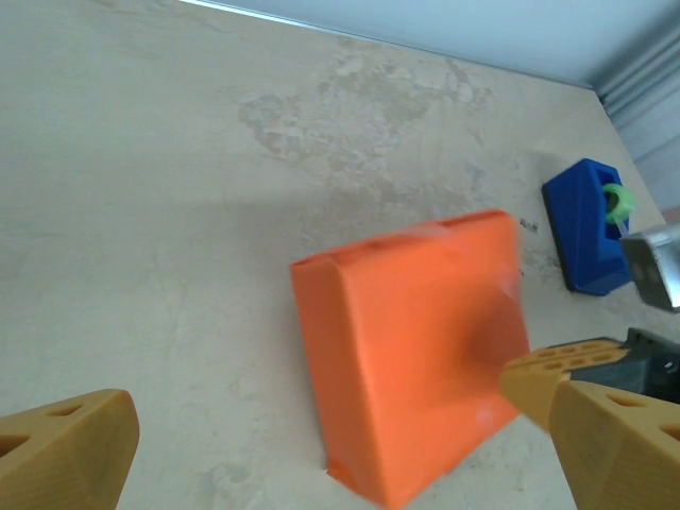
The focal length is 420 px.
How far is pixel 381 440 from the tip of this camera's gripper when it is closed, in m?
0.167

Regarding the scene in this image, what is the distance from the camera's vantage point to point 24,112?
0.318 m

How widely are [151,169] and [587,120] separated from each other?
68.4cm

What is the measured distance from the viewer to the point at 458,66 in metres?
0.592

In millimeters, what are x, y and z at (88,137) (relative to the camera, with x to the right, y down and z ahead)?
(-199, -92, 330)

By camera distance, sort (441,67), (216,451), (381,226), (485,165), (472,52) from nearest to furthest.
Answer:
(216,451) < (381,226) < (485,165) < (441,67) < (472,52)

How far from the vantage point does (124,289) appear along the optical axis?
294 mm

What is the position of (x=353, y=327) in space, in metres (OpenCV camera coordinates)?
(0.010, 0.042, 0.233)

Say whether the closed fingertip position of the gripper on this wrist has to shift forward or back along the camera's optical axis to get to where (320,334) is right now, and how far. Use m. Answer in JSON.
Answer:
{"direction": "forward", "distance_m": 0.168}

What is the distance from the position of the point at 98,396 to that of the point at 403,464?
20.9cm

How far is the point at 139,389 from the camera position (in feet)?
0.893

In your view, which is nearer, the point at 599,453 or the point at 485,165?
the point at 599,453

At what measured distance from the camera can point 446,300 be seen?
0.266 meters

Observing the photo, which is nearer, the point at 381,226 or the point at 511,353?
the point at 511,353

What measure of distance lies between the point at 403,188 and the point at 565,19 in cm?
48.5

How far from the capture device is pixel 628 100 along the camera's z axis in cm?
76.1

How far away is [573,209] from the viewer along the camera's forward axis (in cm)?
49.7

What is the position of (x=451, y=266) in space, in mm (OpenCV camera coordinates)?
(74, 9, 267)

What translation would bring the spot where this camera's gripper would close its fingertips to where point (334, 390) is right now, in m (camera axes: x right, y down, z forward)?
(-0.002, 0.054, 0.171)

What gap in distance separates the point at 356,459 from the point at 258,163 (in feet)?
0.859

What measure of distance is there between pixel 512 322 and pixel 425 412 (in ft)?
0.321

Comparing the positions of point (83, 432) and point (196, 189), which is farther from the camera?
point (196, 189)

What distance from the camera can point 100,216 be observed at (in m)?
0.309

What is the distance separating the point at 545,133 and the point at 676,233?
0.461m

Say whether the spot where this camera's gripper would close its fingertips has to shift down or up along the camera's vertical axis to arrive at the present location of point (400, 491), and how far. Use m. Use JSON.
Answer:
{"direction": "down", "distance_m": 0.109}

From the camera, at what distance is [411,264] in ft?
0.824

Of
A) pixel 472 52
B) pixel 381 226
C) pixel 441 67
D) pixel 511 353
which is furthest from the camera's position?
pixel 472 52
